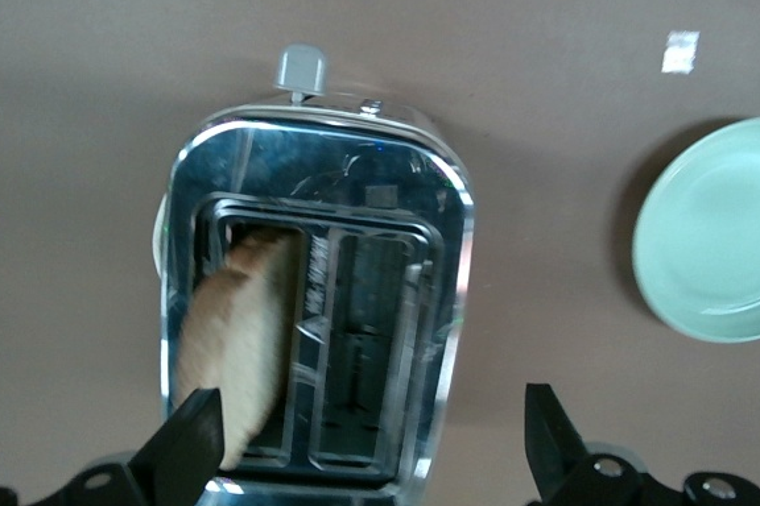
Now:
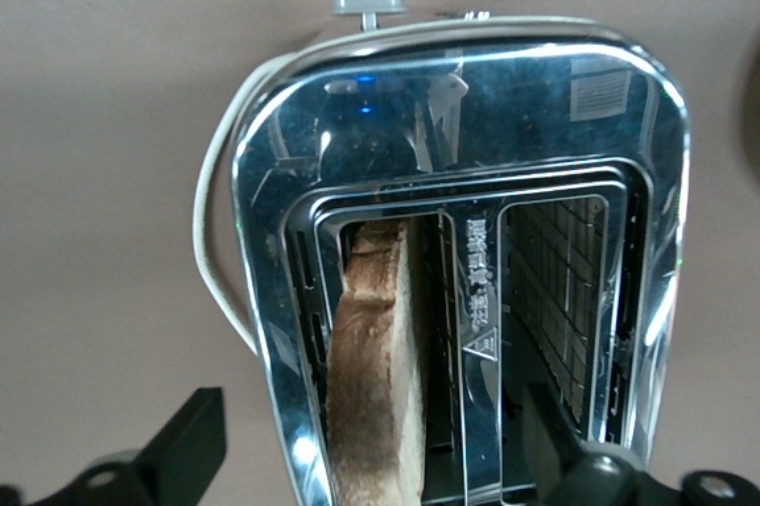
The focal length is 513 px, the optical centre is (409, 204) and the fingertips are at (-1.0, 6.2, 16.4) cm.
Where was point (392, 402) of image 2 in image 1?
[224, 333]
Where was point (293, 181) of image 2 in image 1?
[209, 185]
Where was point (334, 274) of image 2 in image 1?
[221, 253]
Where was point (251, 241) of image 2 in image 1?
[173, 218]
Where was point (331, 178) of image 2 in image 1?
[235, 189]
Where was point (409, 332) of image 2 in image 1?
[262, 305]
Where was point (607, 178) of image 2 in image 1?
[412, 231]
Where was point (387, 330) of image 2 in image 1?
[237, 290]
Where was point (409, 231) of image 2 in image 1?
[285, 242]
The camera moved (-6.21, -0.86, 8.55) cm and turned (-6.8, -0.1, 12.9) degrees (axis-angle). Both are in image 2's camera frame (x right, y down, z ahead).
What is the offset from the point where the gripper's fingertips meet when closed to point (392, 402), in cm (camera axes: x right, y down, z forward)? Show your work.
In image 1: (224, 333)
Lens distortion: small
Without the rotation = (224, 333) rotated by (6.8, 0.1, -12.9) degrees = (256, 307)
Disparity in x = 256 - 392 = -136 px
Pixels from centre = 256 - 409 = -153 px
Depth = (focal length * move right - pixels from centre * move ahead) / disparity = (513 * (-6.21) - (-153) * 8.55) / (-136) = (-3185.73 - (-1308.15)) / (-136) = -1877.58 / (-136) = 13.8 cm
Right of the camera = (x - centre x) * depth / focal length = (392 - 409) * 13.8 / 513 = -0.5 cm
Down from the camera = (y - centre y) * depth / focal length = (402 - 204) * 13.8 / 513 = 5.3 cm
From the fingertips = (right, down, depth) - fingertips = (-0.5, 5.3, 13.8) - (-1.0, 6.2, 16.4) = (0.5, -0.9, -2.6) cm
Between the fingers? maybe
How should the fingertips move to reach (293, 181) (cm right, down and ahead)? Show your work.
In image 1: (209, 185)
Lens distortion: small
Without the rotation = (209, 185) rotated by (6.8, 0.1, -12.9) degrees = (203, 170)
Disparity in x = 203 - 293 = -90 px
Pixels from centre = 203 - 409 = -206 px
Depth = (focal length * move right - pixels from centre * move ahead) / disparity = (513 * (-6.21) - (-206) * 8.55) / (-90) = (-3185.73 - (-1761.3)) / (-90) = -1424.43 / (-90) = 15.8 cm
Right of the camera = (x - centre x) * depth / focal length = (293 - 409) * 15.8 / 513 = -3.6 cm
Down from the camera = (y - centre y) * depth / focal length = (181 - 204) * 15.8 / 513 = -0.7 cm
From the fingertips = (right, down, depth) - fingertips = (-3.6, -0.7, 15.8) - (-1.0, 6.2, 16.4) = (-2.6, -6.9, -0.6) cm
Between the fingers? no
